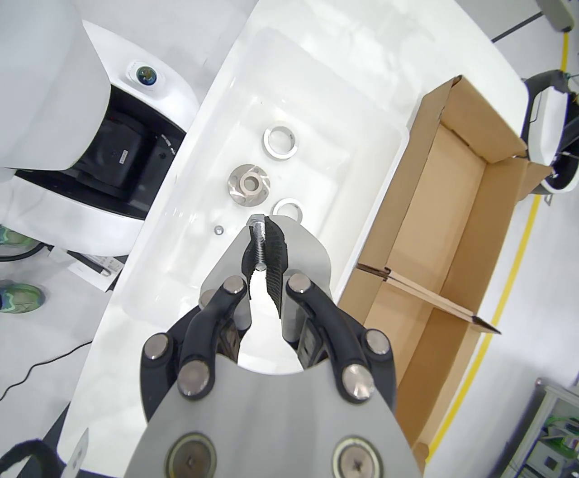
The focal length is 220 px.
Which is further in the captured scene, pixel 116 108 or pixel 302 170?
pixel 116 108

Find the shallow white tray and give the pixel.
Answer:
(325, 104)

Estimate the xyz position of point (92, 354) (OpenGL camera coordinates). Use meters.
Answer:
(-0.234, -0.155, -0.264)

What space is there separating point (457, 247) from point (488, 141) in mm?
203

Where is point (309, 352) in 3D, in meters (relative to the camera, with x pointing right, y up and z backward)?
(0.012, -0.046, -0.081)

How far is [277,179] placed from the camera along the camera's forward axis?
30.5cm

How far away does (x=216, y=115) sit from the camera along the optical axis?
0.28 meters

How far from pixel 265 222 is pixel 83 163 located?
66.3cm

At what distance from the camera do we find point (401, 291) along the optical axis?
374mm

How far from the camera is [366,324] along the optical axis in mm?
358

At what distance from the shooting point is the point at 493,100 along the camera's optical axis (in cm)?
41.4

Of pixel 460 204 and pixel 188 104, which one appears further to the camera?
pixel 188 104

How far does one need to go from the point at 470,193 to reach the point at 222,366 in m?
0.53

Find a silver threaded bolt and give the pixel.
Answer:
(259, 247)

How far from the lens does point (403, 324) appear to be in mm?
380

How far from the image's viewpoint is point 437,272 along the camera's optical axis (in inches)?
15.43

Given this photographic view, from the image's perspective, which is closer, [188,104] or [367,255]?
[367,255]

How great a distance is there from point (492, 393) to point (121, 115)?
99.33 inches

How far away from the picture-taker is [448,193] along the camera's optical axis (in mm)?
386
